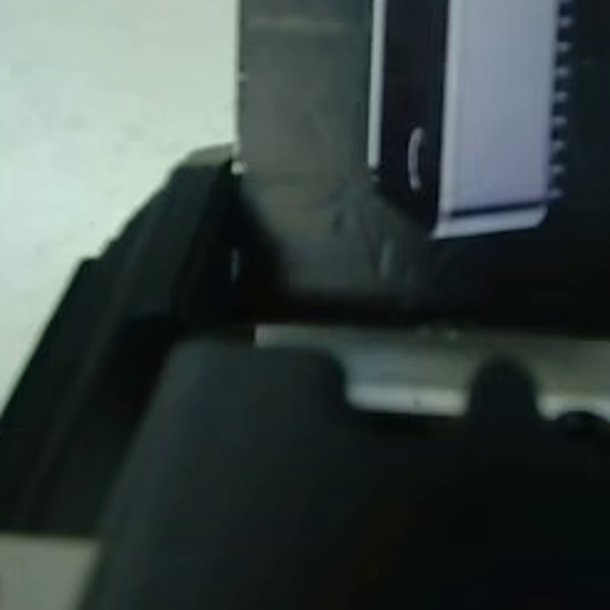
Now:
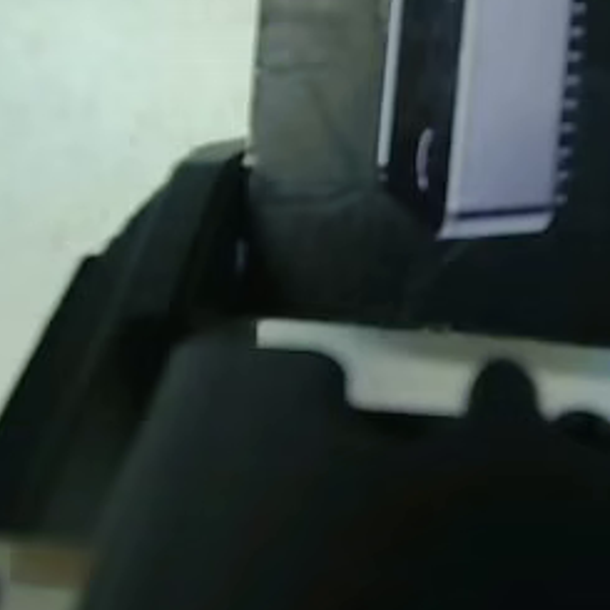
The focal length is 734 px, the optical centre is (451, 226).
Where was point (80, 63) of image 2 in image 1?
[63, 72]
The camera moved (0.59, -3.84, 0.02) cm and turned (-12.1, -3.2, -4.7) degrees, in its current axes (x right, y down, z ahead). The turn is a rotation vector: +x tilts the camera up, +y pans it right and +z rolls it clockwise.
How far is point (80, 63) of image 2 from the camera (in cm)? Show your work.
In image 1: (63, 72)
Lens distortion: small
Without the rotation = (63, 72) rotated by (12.1, 3.2, 4.7) degrees = (109, -125)
Parallax in y = -125 − 63 = -188 px
Pixels from centre = -125 − 226 = -351 px
Depth = (focal length × move down − pixels from centre × move ahead) ÷ parallax = (734 × (-3.84) − (-351) × 0.02) ÷ (-188) = (-2818.56 − (-7.02)) ÷ (-188) = -2811.54 ÷ (-188) = 15.0 cm
